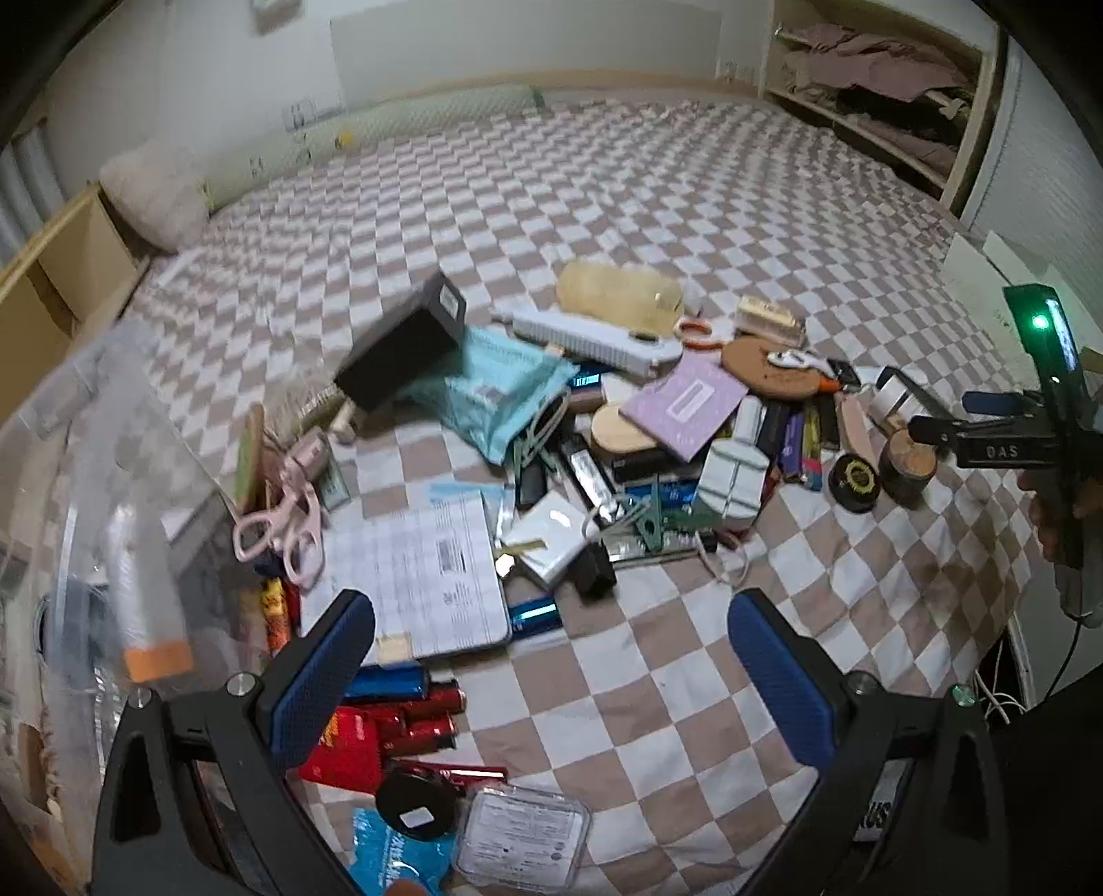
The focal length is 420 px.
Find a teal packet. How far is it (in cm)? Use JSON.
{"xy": [496, 384], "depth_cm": 30.7}
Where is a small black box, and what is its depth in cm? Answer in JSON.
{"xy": [419, 331], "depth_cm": 27.8}
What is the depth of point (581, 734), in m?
0.217
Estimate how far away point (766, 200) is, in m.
0.537
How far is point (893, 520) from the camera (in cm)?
26.8
